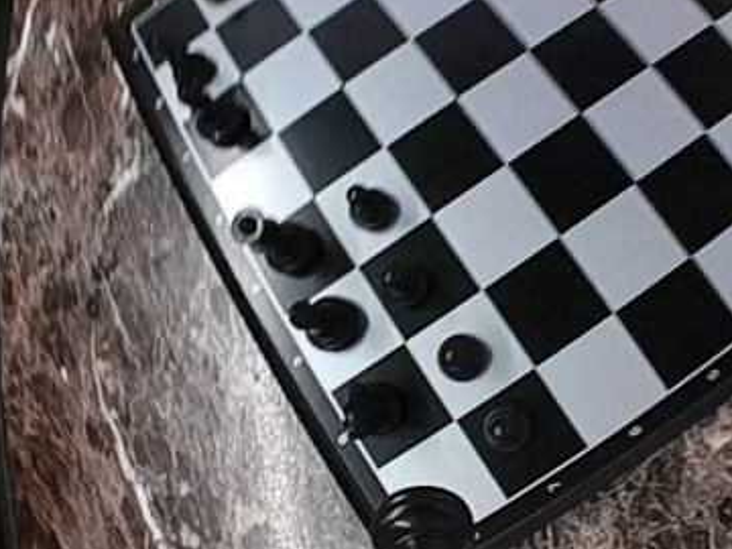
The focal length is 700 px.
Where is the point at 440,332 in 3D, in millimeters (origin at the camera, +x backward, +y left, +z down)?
(-232, -25, 19)

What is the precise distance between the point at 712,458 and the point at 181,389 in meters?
0.203

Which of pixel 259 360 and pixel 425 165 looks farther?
pixel 259 360

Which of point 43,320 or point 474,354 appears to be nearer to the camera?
point 474,354

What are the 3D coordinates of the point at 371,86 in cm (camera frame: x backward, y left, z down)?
(-25.5, -0.1, -7.0)

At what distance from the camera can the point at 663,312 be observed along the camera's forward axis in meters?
0.213

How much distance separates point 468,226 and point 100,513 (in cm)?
19.6

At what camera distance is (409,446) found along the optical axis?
22.9 centimetres

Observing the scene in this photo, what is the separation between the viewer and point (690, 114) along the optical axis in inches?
8.66

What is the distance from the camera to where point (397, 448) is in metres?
0.230

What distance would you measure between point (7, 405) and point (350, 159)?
0.201 meters

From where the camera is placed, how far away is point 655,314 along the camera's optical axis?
0.700 ft

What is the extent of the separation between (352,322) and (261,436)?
62mm

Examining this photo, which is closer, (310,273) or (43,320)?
(310,273)

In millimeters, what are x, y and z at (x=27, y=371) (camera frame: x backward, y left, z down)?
(-298, 158, 46)

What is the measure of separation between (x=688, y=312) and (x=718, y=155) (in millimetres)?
56

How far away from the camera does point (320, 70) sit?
0.262m

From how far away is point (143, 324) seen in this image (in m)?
0.284

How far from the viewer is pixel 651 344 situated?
8.36 inches

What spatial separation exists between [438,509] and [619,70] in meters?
0.183

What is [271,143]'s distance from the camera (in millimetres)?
262

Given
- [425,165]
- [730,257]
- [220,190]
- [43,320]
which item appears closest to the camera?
[730,257]

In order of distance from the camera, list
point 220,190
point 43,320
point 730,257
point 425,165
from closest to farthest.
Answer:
point 730,257 → point 425,165 → point 220,190 → point 43,320
